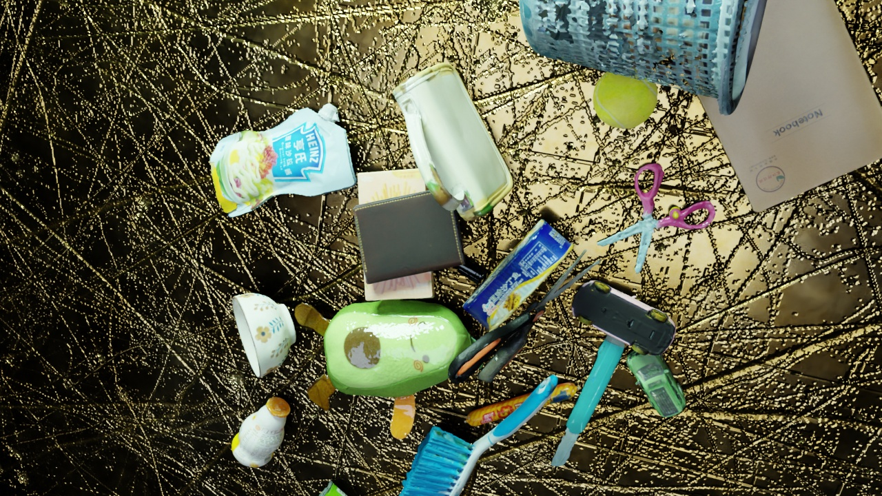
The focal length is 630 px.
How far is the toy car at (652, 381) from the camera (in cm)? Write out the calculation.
Edges: (632, 352), (672, 416)
True size across the view ≈ 9.1 cm
Apparent size = √((672 − 632)² + (416 − 352)²) = 75 px
Distance from the camera = focal length × true size ÷ apparent size = 630 × 9.1 ÷ 75 = 76.4 cm
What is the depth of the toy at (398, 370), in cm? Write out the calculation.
Edges: (296, 321), (462, 322)
True size across the view ≈ 21.3 cm
Apparent size = √((462 − 296)² + (322 − 321)²) = 166 px
Distance from the camera = focal length × true size ÷ apparent size = 630 × 21.3 ÷ 166 = 80.8 cm
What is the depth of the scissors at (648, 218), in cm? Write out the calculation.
Edges: (660, 164), (601, 246)
True size across the view ≈ 11.4 cm
Apparent size = √((660 − 601)² + (246 − 164)²) = 101 px
Distance from the camera = focal length × true size ÷ apparent size = 630 × 11.4 ÷ 101 = 71.1 cm
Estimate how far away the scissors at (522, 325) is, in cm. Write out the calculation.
Edges: (452, 383), (601, 260)
True size across the view ≈ 22.5 cm
Apparent size = √((601 − 452)² + (383 − 260)²) = 193 px
Distance from the camera = focal length × true size ÷ apparent size = 630 × 22.5 ÷ 193 = 73.4 cm
